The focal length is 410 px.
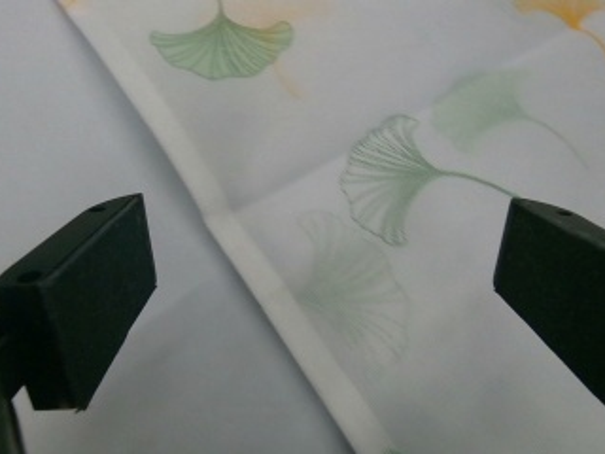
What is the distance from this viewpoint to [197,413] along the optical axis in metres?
0.11

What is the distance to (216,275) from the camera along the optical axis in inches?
5.14

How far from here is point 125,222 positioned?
3.34 inches

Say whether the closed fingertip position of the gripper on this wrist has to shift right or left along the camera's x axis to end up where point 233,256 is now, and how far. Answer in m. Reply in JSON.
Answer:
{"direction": "left", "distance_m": 0.031}

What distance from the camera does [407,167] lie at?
0.15 m

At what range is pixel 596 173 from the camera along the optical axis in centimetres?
15.4

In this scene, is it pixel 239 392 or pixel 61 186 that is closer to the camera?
pixel 239 392

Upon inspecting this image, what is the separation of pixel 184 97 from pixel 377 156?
79 millimetres

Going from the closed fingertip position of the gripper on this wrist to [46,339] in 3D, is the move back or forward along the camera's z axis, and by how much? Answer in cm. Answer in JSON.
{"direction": "back", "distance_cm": 4.9}

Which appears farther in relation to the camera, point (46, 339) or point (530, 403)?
point (530, 403)

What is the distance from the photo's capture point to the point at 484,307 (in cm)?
13.0

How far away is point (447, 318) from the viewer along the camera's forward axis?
127mm

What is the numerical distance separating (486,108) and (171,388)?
0.15m

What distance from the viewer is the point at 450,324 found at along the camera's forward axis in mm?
127

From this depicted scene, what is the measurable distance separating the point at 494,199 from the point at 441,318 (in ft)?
0.17

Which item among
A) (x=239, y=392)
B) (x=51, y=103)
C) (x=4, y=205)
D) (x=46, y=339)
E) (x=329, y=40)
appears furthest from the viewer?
(x=329, y=40)

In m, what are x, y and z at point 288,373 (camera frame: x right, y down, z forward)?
(-0.004, 0.042, 0.119)

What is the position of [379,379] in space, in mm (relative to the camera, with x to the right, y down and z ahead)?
(22, 44, 119)

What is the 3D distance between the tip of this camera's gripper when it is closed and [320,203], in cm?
3.4

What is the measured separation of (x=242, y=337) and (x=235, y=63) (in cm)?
11.3

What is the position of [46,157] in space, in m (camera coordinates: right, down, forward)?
(-0.093, -0.025, 0.147)

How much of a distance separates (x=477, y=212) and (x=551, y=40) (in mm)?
103

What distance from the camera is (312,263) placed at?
13.4 centimetres

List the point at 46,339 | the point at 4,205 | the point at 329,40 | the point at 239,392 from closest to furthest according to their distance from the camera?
the point at 46,339, the point at 239,392, the point at 4,205, the point at 329,40

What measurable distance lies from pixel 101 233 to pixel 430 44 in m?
0.16

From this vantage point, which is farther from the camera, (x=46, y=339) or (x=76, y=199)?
(x=76, y=199)

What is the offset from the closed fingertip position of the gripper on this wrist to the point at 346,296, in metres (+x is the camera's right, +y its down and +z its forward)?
(0.006, 0.020, 0.018)
